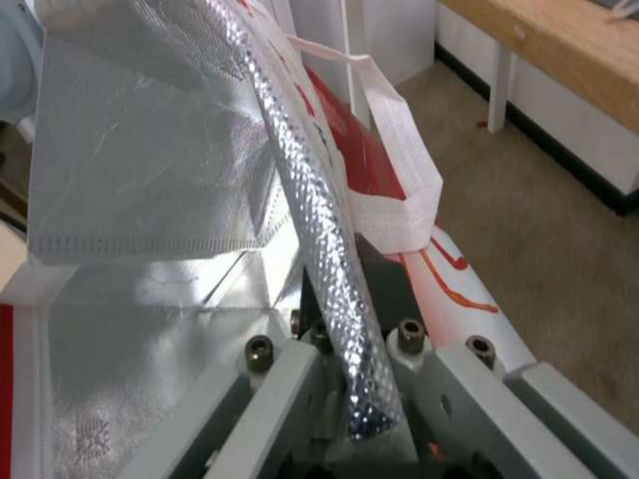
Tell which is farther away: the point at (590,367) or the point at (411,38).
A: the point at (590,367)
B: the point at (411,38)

B

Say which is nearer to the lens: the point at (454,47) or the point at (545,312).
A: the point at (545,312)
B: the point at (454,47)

A

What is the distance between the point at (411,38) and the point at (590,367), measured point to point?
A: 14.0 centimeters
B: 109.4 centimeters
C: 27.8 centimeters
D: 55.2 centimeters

B

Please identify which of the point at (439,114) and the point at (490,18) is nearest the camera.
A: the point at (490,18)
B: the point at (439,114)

A

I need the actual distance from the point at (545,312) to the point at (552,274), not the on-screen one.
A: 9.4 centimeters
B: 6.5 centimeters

A

